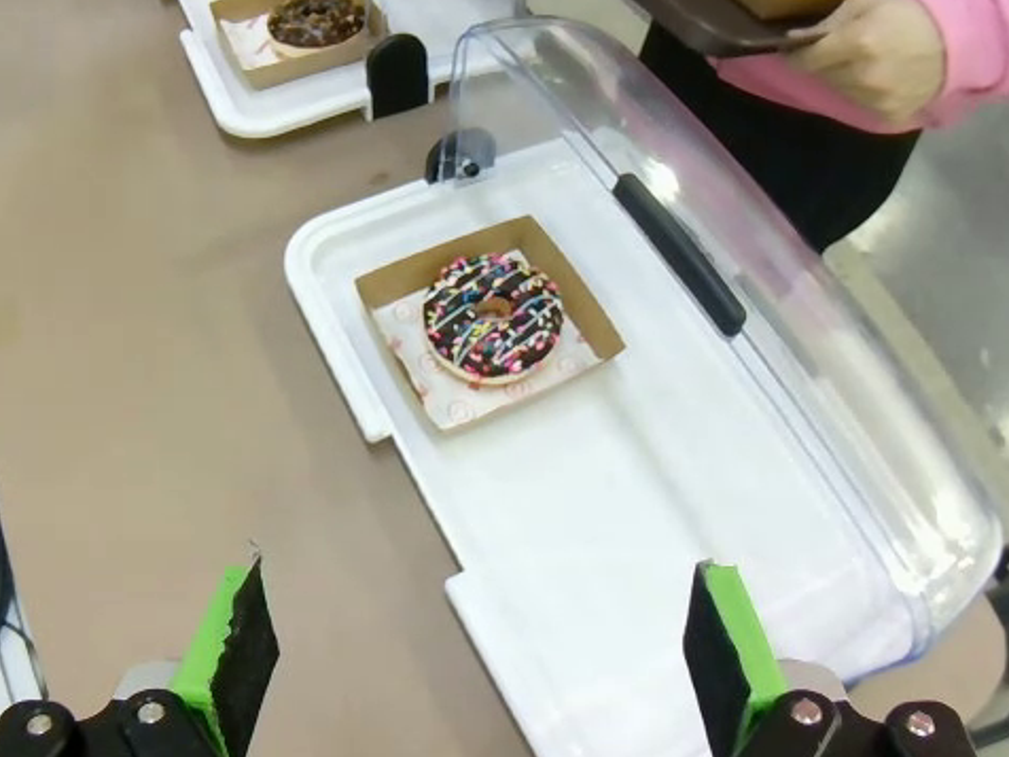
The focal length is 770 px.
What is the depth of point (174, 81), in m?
0.66
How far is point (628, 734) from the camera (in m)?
0.41
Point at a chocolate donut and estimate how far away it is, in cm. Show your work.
Location: (492, 310)
Edge pixels: (422, 319), (562, 319)
Span in the image = 562 - 422 = 140 px
True span ≈ 9.2 cm
Depth = focal length · true span / span in the image = 770 · 9.2 / 140 = 50.6 cm
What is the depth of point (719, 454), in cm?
50.1
